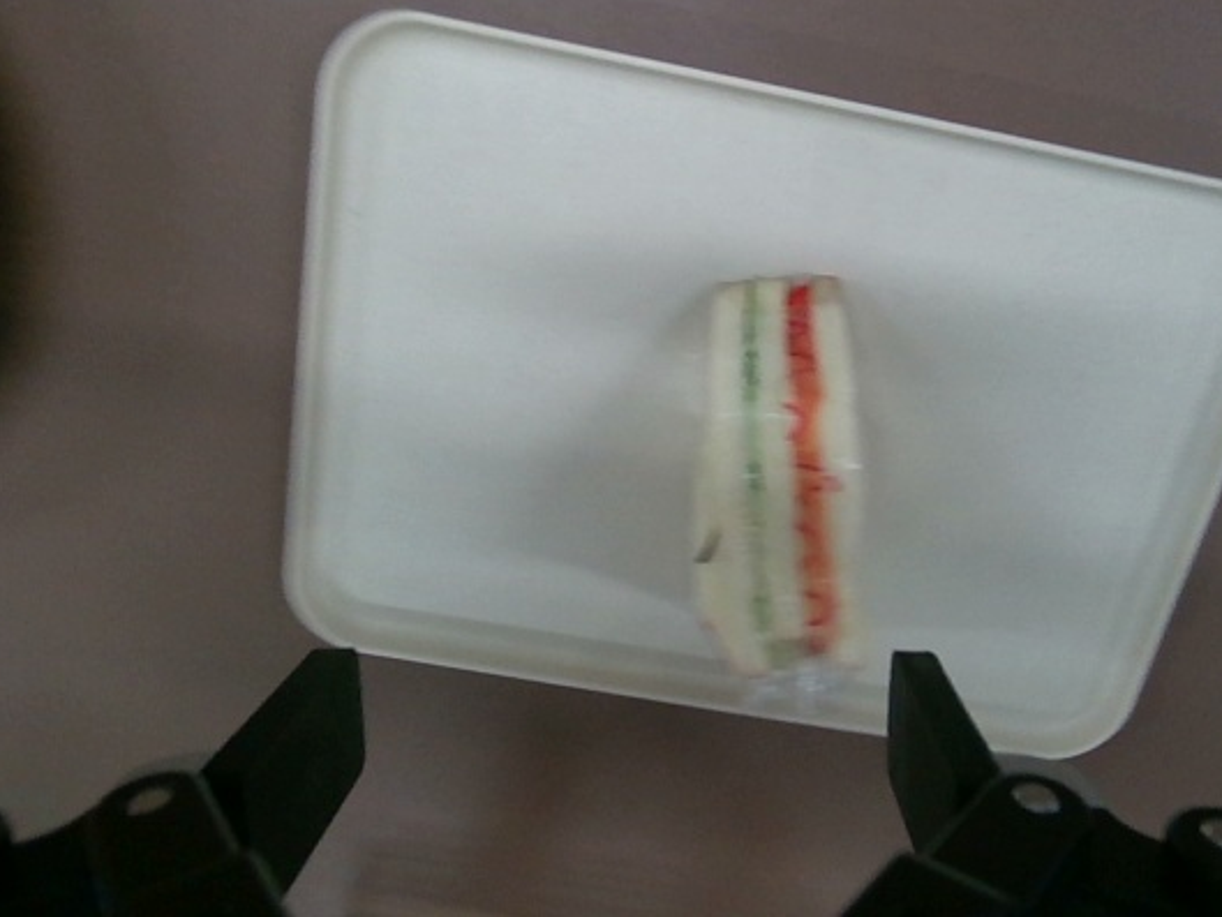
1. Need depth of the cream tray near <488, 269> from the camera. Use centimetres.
34.9
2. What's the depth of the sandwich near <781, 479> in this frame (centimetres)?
30.5
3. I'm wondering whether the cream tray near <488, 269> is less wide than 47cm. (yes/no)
Yes.
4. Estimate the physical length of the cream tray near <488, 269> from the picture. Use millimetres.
388
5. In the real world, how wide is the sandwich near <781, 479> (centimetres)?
6.0
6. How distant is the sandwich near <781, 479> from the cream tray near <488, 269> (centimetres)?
14.1
